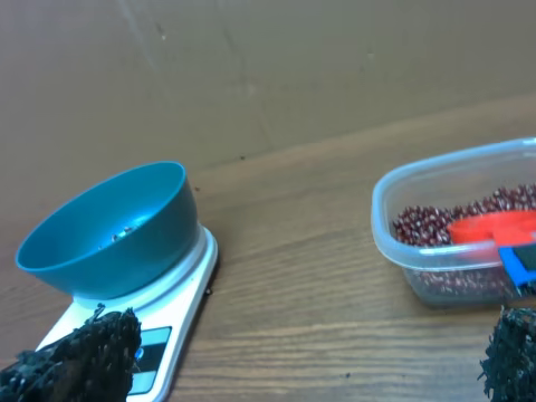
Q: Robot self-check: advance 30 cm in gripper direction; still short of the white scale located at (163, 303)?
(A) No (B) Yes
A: A
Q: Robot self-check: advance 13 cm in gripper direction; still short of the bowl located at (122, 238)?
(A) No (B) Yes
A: B
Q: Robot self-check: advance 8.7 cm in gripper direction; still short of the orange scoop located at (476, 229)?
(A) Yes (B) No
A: A
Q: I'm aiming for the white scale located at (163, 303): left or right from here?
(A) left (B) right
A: A
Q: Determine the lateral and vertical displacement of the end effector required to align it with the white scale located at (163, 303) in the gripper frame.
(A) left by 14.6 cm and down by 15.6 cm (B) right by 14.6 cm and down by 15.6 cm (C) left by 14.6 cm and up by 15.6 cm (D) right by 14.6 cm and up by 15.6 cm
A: A
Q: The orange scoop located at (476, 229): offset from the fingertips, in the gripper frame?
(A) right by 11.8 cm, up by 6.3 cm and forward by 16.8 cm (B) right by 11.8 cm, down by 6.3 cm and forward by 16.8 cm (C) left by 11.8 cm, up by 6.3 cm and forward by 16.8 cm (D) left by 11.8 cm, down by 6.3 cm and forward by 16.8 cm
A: B
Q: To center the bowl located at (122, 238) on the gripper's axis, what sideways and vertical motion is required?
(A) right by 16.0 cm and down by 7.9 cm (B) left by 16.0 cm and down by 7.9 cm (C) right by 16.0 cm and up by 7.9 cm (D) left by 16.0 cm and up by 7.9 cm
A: B
